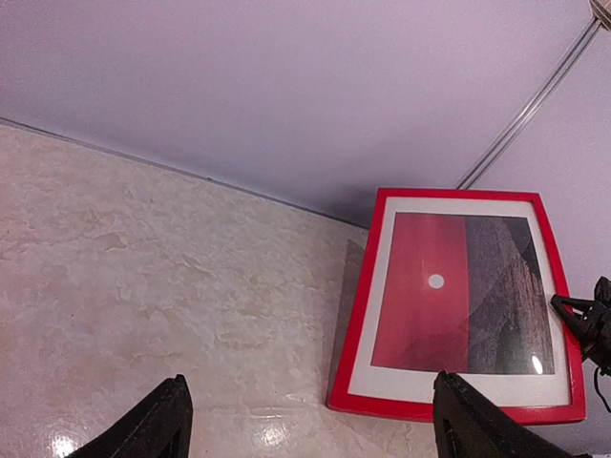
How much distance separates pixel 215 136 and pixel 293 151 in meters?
0.159

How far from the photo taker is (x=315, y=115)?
0.610 metres

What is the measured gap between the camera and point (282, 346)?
1.385 feet

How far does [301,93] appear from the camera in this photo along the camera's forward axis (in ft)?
1.868

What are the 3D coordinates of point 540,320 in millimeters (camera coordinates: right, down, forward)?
(323, 125, 376)

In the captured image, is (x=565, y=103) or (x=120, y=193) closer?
(x=120, y=193)

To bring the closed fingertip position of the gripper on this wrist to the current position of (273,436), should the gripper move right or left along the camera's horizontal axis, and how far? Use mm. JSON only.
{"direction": "left", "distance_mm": 37}

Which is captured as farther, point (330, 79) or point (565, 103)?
point (565, 103)

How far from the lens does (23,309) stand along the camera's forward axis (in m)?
0.243

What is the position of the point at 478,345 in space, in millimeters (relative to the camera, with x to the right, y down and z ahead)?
(225, 152, 383)

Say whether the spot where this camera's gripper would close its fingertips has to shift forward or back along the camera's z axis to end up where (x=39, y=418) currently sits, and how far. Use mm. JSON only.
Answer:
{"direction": "forward", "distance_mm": 95}

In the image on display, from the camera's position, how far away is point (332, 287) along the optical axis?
58.8cm

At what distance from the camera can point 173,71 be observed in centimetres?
46.1

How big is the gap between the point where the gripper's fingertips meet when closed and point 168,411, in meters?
0.042

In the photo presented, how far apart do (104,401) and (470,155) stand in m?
0.941

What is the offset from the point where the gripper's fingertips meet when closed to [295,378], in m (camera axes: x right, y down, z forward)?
(-0.015, 0.135, 0.301)

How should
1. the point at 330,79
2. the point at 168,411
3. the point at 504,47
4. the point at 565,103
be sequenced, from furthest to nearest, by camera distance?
the point at 565,103 > the point at 504,47 > the point at 330,79 > the point at 168,411

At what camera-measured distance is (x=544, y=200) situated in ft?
2.347

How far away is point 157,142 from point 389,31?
459 mm

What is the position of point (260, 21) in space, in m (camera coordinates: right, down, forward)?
(-0.072, -0.323, 0.452)

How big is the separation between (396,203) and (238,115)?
12.75 inches

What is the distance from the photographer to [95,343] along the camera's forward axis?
27.6 centimetres

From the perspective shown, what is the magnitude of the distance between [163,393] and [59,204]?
40.0 cm

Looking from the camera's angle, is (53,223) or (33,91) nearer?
(53,223)

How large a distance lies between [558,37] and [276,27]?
2.508 ft

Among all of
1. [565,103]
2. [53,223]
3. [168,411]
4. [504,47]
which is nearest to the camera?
[168,411]

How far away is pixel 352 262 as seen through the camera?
69.2cm
